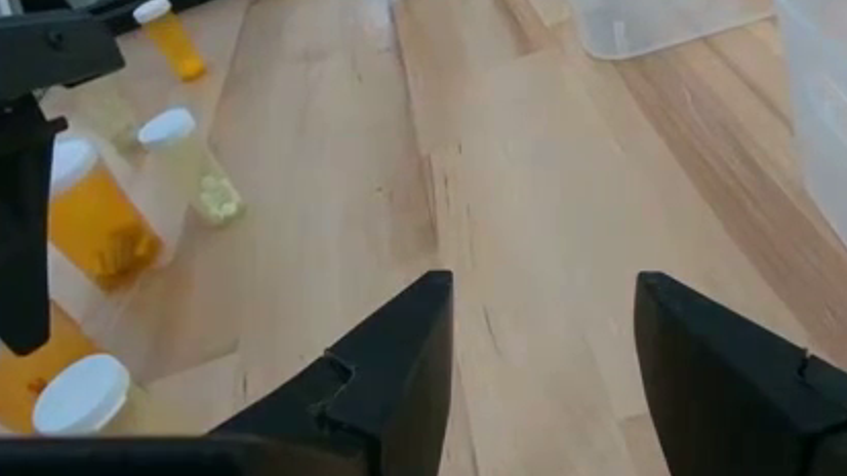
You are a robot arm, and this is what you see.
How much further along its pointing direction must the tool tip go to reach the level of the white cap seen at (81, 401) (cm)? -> 6.2 centimetres.
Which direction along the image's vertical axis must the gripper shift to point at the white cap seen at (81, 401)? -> Down.
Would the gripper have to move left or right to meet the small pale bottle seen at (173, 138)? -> Left.
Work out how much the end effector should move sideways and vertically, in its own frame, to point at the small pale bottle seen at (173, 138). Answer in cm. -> Left 16.4 centimetres; down 3.7 centimetres.
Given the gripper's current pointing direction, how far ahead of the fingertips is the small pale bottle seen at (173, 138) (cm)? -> 21.1 centimetres.
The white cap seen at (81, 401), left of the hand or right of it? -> Left.
